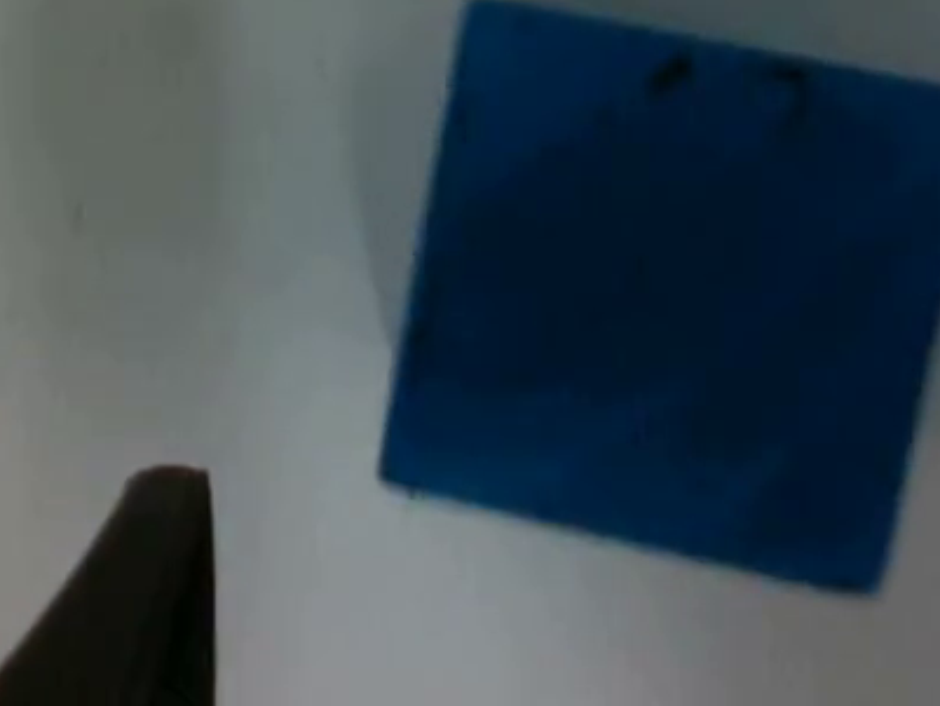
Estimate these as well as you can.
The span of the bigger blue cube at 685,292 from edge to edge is 45 millimetres.
